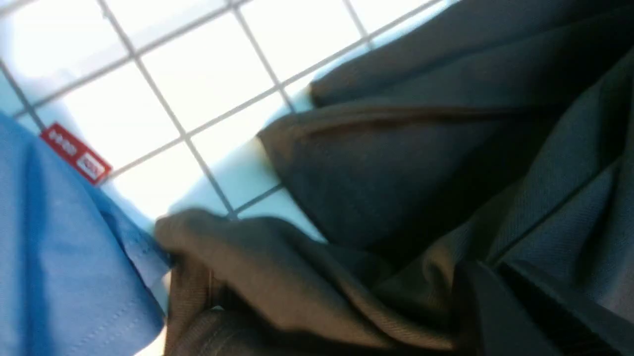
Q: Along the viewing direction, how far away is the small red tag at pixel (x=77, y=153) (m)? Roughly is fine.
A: 0.18 meters.
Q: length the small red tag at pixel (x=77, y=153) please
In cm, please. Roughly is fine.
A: 3 centimeters.
